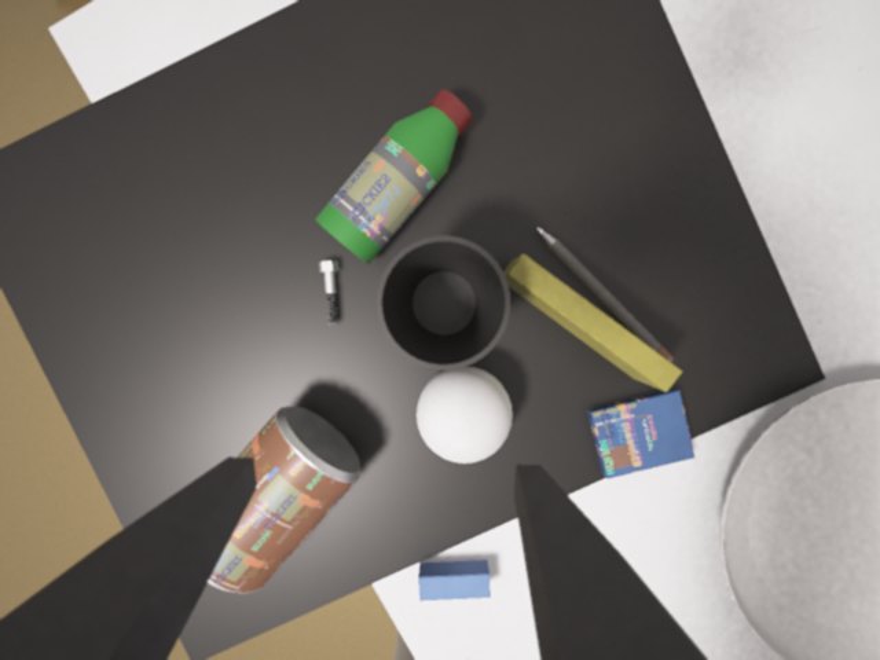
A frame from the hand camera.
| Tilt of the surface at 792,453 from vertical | 90° |
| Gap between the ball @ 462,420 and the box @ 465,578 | 3.5 inches |
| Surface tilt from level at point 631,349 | 0° |
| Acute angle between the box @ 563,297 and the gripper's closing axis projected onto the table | 35° |
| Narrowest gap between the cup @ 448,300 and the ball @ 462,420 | 0.6 inches |
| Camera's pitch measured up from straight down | 3° |
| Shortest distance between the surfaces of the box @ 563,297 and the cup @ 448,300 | 0.5 inches |
